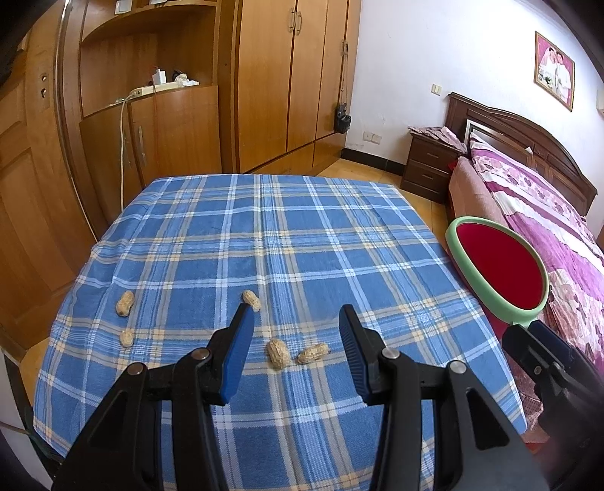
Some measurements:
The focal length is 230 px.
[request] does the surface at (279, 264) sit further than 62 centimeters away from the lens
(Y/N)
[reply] N
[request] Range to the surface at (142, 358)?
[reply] roughly 16.7 centimeters
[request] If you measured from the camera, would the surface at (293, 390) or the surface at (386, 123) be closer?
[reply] the surface at (293, 390)
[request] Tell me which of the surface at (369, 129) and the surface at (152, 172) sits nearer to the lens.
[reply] the surface at (152, 172)
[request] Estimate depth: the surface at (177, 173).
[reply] roughly 74.8 centimeters
